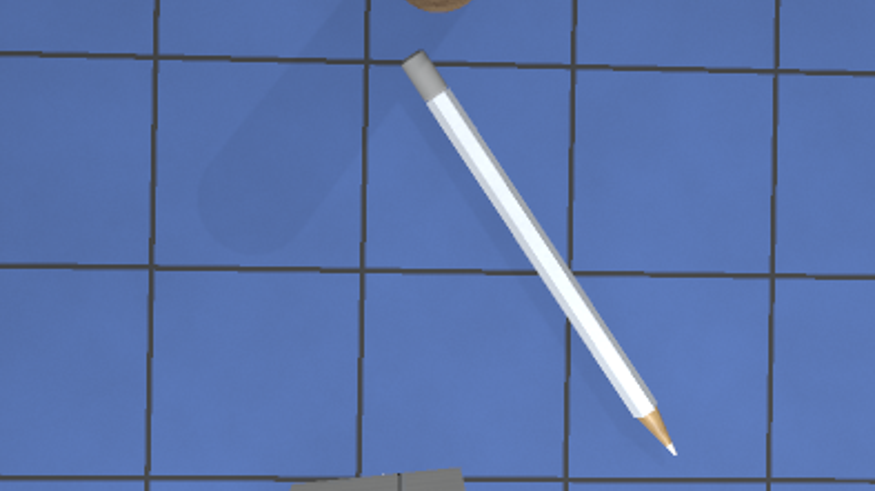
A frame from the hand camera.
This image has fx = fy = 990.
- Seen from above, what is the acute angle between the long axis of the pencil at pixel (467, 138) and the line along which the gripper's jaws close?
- 58°
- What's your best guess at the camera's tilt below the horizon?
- 84°
